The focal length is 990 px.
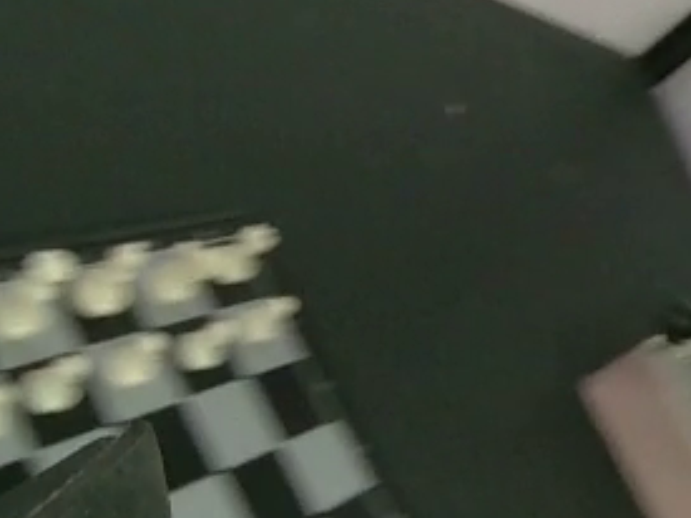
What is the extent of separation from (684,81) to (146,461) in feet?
3.061

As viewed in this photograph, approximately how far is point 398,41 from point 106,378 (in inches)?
14.16

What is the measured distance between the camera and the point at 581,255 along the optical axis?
0.666 metres

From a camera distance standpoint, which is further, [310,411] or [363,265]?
[363,265]

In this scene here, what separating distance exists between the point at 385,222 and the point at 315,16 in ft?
0.509

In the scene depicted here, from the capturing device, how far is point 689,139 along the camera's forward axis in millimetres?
930

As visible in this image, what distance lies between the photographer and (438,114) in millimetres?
651

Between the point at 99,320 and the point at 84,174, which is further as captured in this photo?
the point at 84,174

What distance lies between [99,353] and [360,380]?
0.452 feet

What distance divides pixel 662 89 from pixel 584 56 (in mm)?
157

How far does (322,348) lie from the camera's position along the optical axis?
1.587 ft

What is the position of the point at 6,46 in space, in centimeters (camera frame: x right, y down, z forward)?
(-15.1, -9.7, 46.8)

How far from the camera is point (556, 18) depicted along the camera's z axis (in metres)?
0.881

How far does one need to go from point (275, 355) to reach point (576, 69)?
485 millimetres

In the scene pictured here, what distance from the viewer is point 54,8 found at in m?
0.498

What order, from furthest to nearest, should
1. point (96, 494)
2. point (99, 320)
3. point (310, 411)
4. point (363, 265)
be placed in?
point (363, 265)
point (310, 411)
point (99, 320)
point (96, 494)

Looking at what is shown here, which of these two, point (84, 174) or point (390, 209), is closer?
point (84, 174)

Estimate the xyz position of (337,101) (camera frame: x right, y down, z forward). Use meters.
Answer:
(-0.004, -0.094, 0.593)

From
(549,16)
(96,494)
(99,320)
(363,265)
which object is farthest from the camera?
(549,16)

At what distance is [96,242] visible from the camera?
1.395ft

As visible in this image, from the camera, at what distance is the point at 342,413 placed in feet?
1.475

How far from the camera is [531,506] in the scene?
51.0 cm

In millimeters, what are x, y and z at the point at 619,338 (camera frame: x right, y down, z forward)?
(180, 53, 639)
